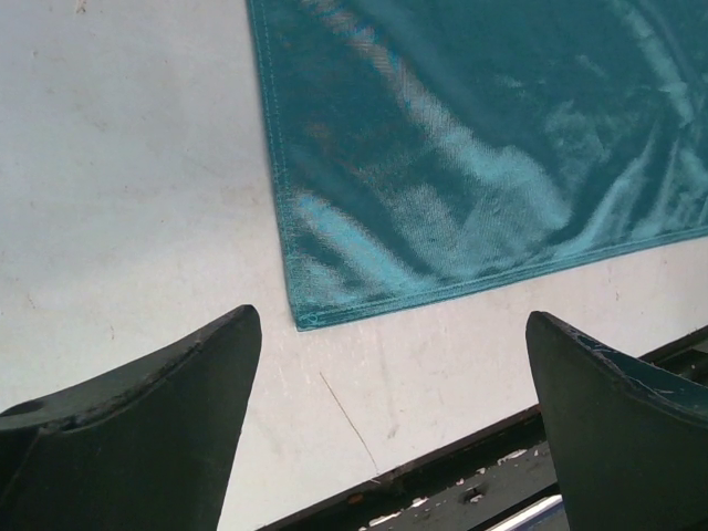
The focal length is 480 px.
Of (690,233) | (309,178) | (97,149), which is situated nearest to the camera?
(97,149)

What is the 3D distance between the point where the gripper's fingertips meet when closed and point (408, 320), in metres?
0.118

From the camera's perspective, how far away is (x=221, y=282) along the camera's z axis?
0.727 ft

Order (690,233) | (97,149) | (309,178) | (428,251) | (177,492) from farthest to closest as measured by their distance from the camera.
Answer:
(690,233)
(428,251)
(309,178)
(97,149)
(177,492)

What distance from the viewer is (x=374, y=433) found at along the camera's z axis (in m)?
0.267

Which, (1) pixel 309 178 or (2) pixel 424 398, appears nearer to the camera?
(1) pixel 309 178

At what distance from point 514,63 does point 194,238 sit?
0.200m

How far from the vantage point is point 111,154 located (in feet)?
0.647

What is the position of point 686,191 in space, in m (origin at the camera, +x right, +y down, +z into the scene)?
(0.260, -0.058, 0.348)

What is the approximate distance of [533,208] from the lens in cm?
28.8

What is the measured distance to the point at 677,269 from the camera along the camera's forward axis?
0.360 m

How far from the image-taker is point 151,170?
8.01 inches

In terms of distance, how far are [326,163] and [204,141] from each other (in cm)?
5.6

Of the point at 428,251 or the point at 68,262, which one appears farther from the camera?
the point at 428,251

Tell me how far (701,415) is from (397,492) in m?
0.245

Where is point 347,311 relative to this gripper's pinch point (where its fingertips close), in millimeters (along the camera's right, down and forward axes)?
(-14, 5, 99)

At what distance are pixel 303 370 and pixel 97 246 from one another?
108 millimetres

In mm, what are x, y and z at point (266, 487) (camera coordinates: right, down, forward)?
(-44, 113, 246)

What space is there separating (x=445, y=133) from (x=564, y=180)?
9.6 cm

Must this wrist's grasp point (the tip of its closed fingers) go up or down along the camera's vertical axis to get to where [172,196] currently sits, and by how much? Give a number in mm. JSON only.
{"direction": "up", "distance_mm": 48}

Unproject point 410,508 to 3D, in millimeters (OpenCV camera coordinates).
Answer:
(35, 147, 284)

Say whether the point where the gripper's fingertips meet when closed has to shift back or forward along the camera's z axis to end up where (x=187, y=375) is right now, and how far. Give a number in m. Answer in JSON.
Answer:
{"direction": "back", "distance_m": 0.045}

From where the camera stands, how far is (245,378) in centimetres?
14.4

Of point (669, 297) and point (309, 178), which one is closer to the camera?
point (309, 178)

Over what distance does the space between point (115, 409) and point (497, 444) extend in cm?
28.3

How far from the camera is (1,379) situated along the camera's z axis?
19.5cm

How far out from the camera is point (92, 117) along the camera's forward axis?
19.3cm
